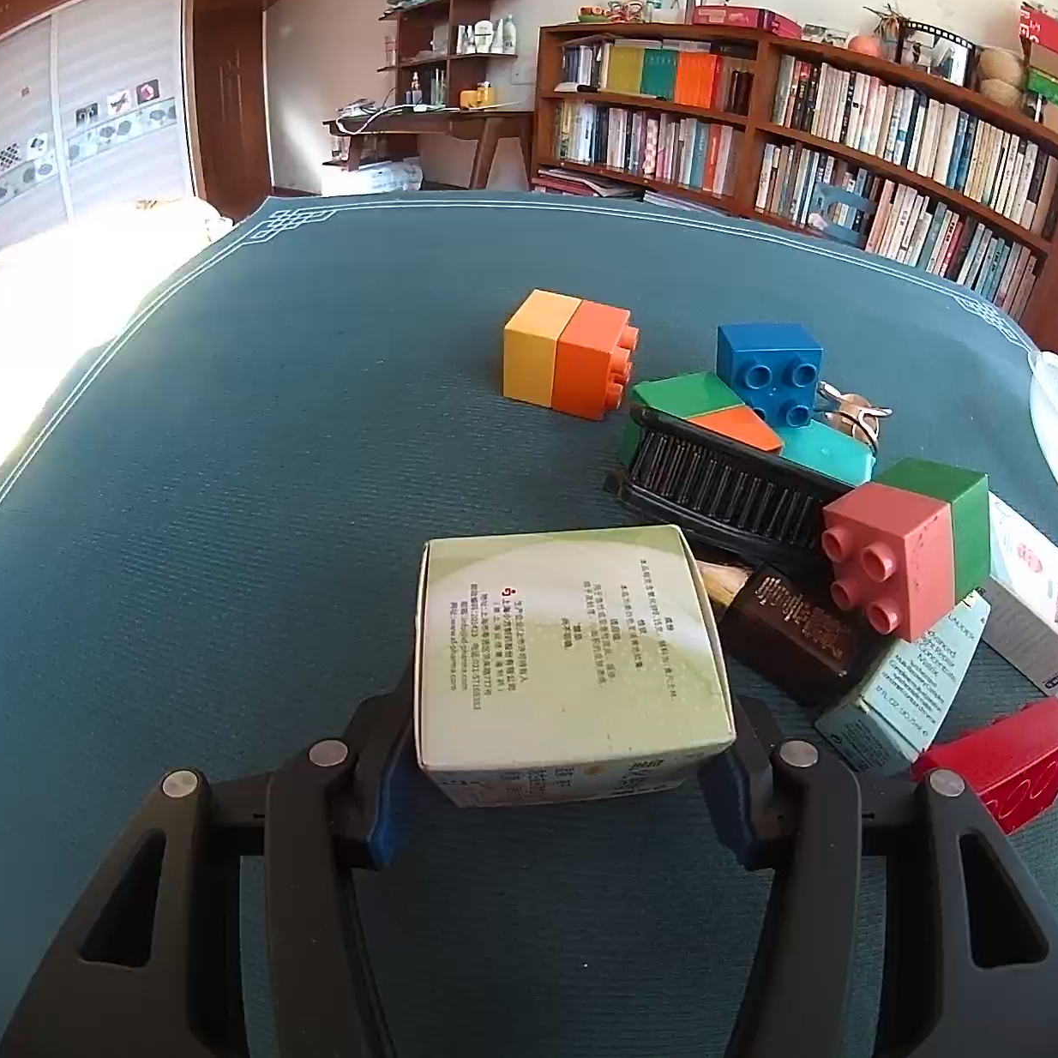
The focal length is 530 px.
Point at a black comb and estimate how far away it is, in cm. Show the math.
Location: (745, 502)
Endpoints: (704, 543), (744, 444)
Size in pixels = √((744 - 704)² + (543 - 444)²) = 107 px
Physical size ≈ 2.8 cm
Depth = focal length × physical size / size in pixels = 530 × 2.8 / 107 = 13.9 cm
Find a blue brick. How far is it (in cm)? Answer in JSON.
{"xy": [769, 363], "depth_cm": 15.5}
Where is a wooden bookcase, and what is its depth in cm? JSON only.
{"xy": [754, 123], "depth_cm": 98.0}
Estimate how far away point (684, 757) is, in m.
0.081
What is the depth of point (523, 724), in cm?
7.9
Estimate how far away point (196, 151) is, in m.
1.946
